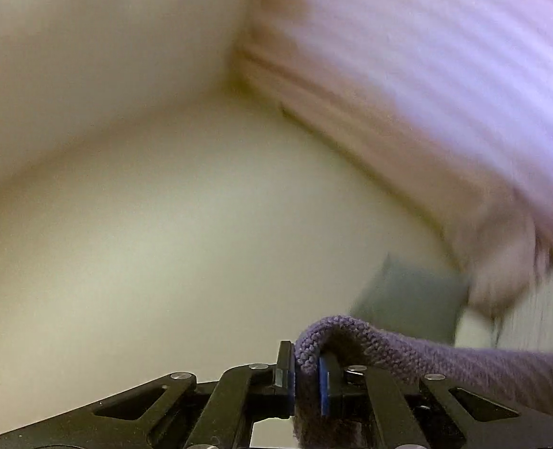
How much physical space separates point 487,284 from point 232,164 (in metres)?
1.27

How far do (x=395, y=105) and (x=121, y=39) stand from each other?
4.254 ft

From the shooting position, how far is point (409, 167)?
161.1 centimetres

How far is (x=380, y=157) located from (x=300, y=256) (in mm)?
671

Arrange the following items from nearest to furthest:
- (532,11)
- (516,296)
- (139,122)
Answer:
(532,11), (516,296), (139,122)

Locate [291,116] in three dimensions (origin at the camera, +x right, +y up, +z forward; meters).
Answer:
(0.075, 0.617, 1.954)

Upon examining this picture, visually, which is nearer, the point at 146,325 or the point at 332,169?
the point at 146,325

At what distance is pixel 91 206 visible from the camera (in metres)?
1.37

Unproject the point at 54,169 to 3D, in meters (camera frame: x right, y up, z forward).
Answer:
(-1.057, 0.290, 1.436)

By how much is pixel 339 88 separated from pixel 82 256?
1.36 metres

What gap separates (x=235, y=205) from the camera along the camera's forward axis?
5.041 ft

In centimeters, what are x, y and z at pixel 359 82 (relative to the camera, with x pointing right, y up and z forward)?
(36.9, 67.3, 153.0)

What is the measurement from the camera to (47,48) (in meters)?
1.12

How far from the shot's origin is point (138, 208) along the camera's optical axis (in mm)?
1427

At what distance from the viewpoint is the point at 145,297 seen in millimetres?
1207

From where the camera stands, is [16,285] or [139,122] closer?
[16,285]

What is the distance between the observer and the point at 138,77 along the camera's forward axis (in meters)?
1.61

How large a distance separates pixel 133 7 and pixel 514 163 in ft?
5.84

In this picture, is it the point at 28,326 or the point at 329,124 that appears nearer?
the point at 28,326

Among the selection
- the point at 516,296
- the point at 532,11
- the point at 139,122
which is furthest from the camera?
the point at 139,122

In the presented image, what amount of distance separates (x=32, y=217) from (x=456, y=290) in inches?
71.69

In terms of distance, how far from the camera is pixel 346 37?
1.43 metres

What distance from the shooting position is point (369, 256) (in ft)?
4.95
